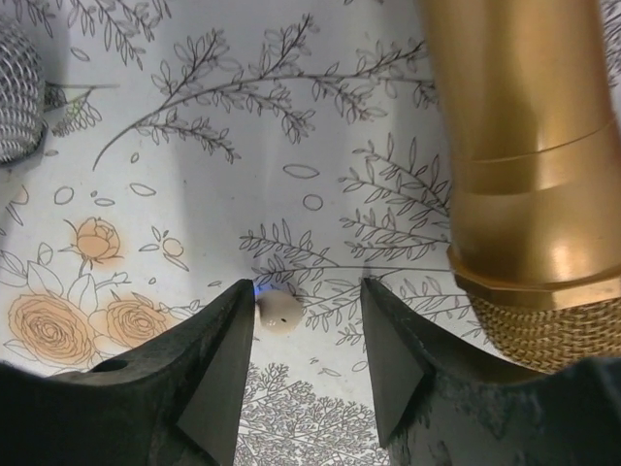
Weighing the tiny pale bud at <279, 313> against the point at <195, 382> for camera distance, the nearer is the point at <195, 382>.
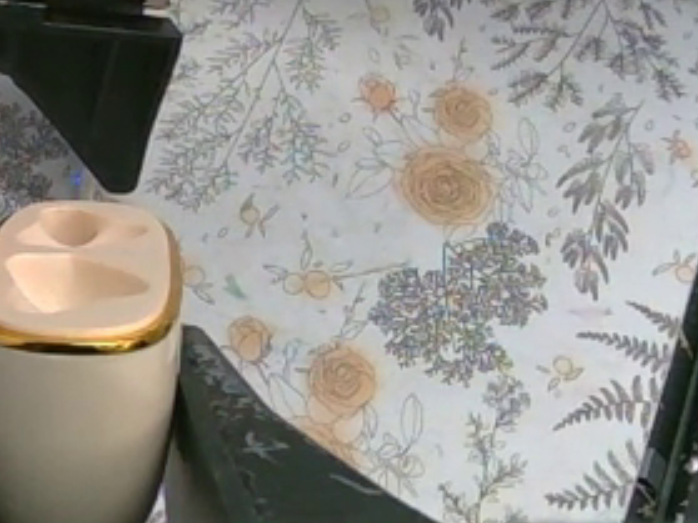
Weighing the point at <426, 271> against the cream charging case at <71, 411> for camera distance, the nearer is the cream charging case at <71, 411>.
